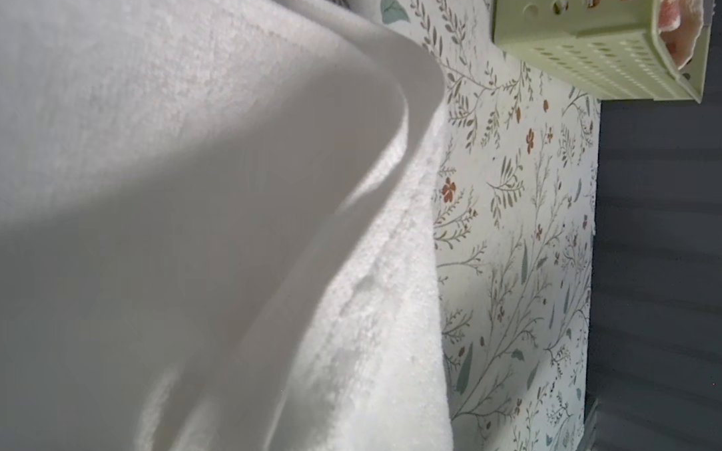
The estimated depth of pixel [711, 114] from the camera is 53.0cm.
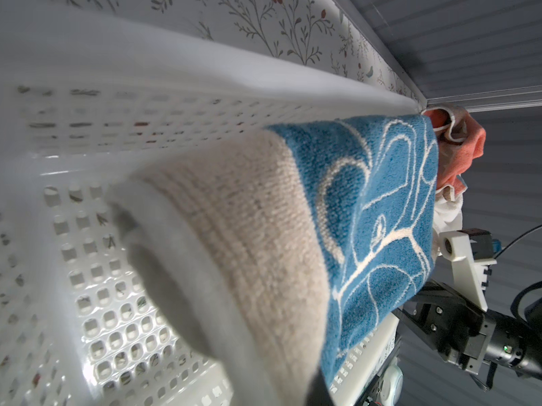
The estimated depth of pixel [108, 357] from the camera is 16.8cm.
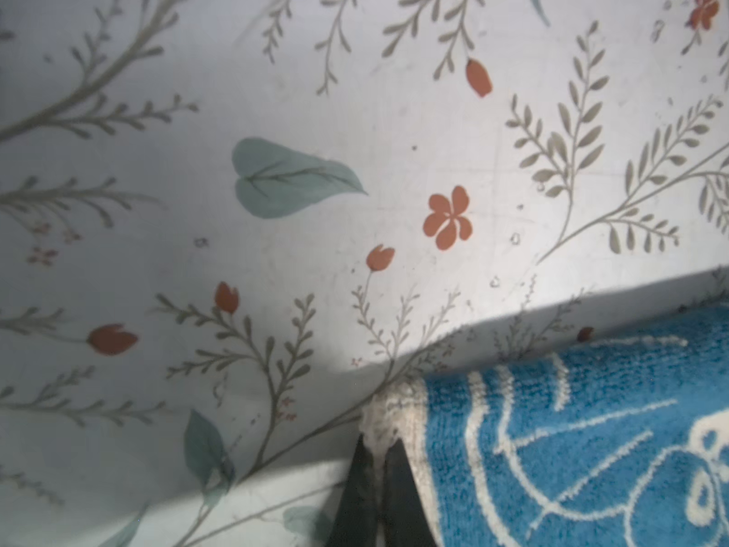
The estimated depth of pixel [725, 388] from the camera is 10.5cm.
